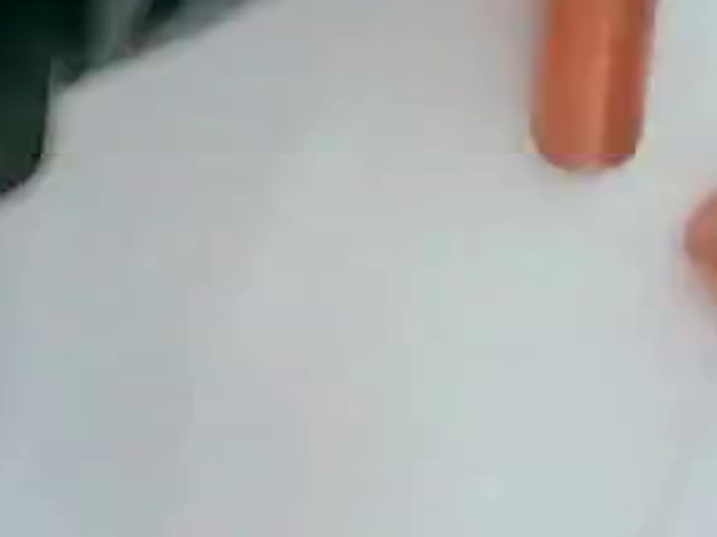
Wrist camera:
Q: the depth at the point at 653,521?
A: 284 millimetres
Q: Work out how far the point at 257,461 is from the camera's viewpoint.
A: 282 millimetres
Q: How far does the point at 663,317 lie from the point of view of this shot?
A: 282 millimetres
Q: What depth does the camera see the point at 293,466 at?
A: 282 millimetres
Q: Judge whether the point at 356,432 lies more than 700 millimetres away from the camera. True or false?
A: false
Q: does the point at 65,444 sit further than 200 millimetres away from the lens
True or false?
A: true
